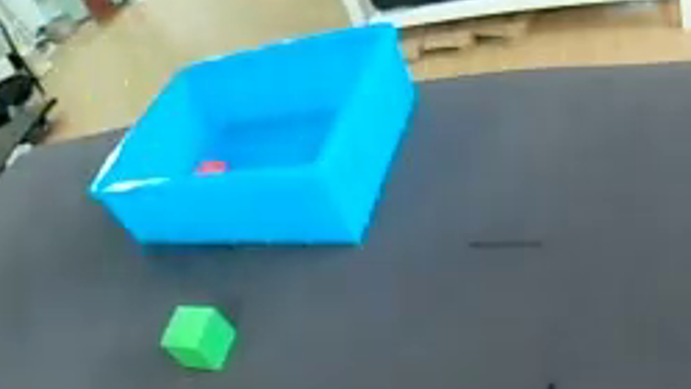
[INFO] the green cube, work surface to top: 2.7cm
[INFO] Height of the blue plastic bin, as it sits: 7.3cm
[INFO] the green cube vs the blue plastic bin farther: the blue plastic bin
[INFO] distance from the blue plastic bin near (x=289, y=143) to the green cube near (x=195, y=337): 21.2cm
